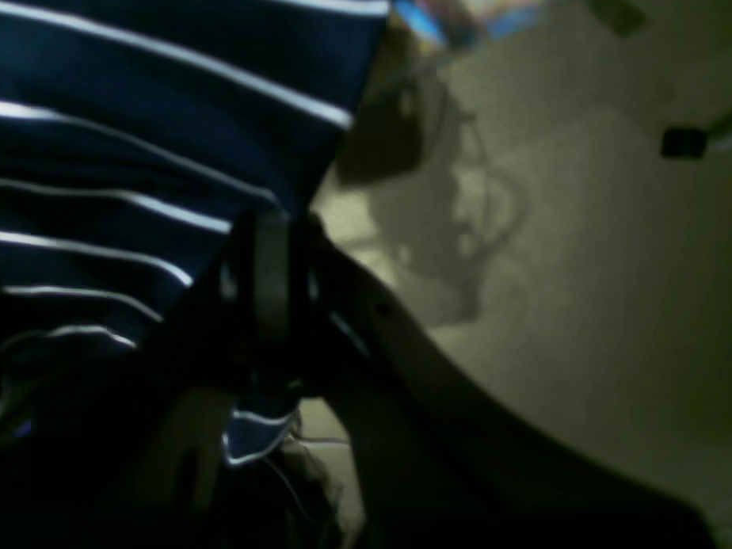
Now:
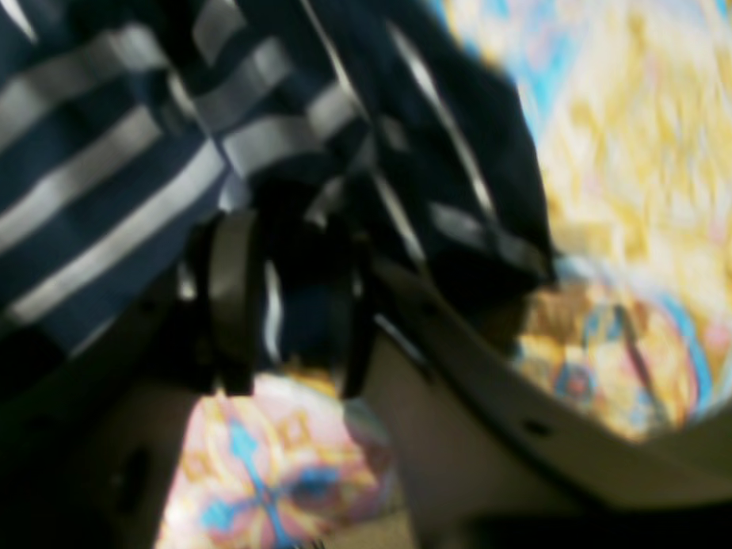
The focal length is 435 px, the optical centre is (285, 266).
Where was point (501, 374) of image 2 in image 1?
on the gripper
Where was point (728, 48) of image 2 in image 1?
out of view
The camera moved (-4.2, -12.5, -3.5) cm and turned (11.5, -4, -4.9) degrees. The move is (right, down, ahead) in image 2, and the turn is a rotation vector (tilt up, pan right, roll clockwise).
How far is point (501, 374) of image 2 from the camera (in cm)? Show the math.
Match in image 1: it moves with the camera, so can't triangulate
Depth by eye ~ 6.5 cm
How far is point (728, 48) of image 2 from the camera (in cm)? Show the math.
Match in image 1: out of view, so can't triangulate
Depth by eye ~ 14.9 cm
